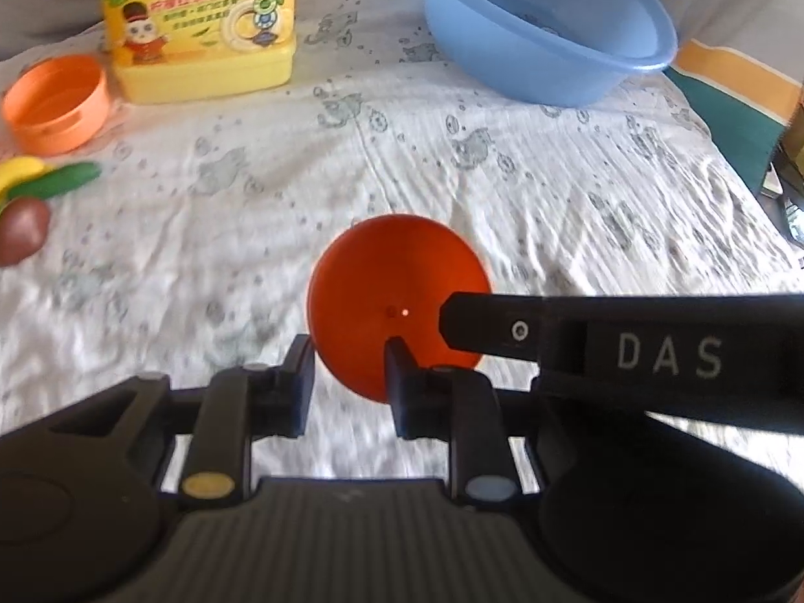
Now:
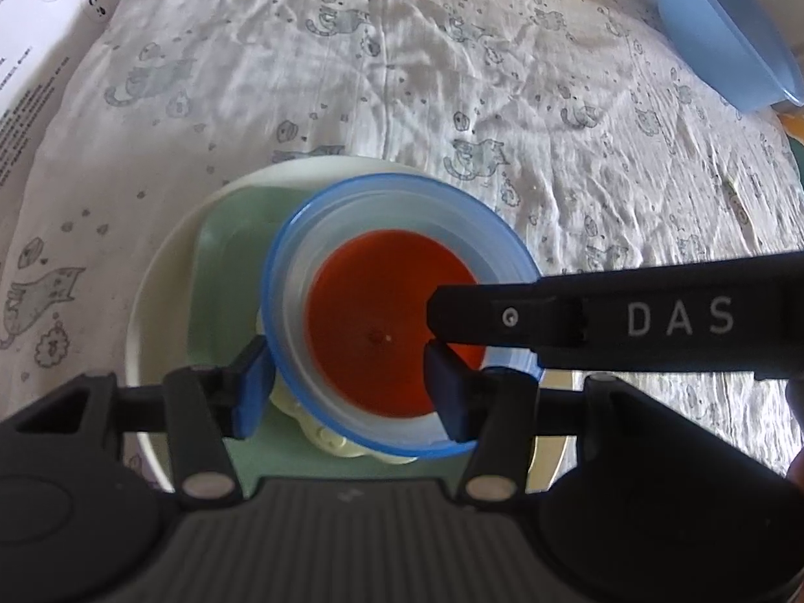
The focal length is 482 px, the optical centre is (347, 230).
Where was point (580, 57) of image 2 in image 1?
[253, 223]
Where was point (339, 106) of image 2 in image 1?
out of view
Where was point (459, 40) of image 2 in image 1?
[75, 308]
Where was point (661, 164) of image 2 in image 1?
hidden
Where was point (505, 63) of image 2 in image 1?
[131, 315]
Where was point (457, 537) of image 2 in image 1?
on the gripper
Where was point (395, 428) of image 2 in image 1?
out of view
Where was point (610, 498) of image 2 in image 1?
on the gripper
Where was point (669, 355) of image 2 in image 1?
on the gripper
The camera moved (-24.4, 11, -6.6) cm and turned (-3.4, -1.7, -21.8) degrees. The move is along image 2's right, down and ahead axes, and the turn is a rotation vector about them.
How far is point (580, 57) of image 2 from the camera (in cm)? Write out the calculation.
Same point in image 1: (253, 223)
Lens distortion: too large to triangulate
Depth ≈ 36.9 cm
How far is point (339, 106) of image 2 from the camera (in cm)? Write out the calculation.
Same point in image 1: out of view, so can't triangulate
Depth ≈ 26.4 cm
